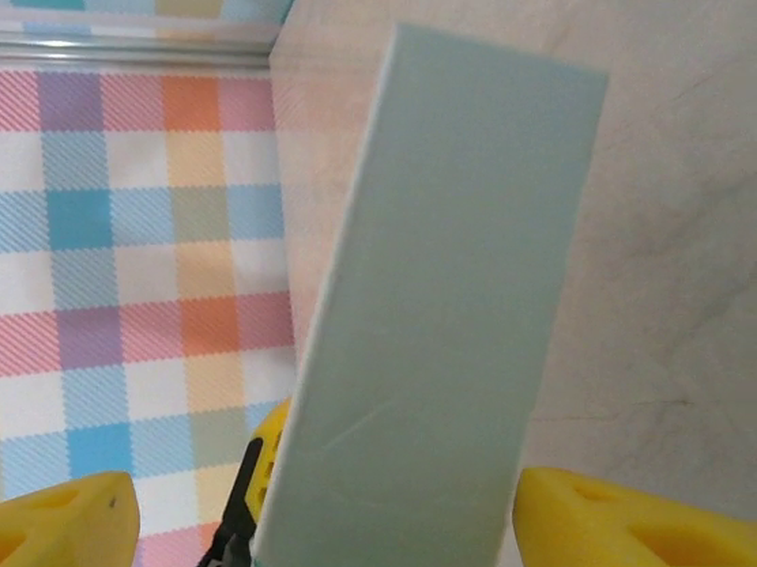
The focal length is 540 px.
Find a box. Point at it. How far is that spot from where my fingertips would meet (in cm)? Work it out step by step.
Where the fingertips would meet: pixel (323, 497), depth ≈ 9.3 cm
Box: pixel (444, 321), depth ≈ 9.5 cm
Forward = object depth − fingertip depth = 9.5 − 9.3 = 0.2 cm
Right of the fingertips ≈ 2.2 cm
Down from the fingertips ≈ -3.0 cm
Straight-line distance = √(forward² + right² + down²) = √(0.2² + 2.2² + (-3.0)²) = 3.7 cm
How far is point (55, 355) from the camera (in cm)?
76.9
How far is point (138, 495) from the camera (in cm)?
79.7
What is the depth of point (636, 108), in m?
0.219
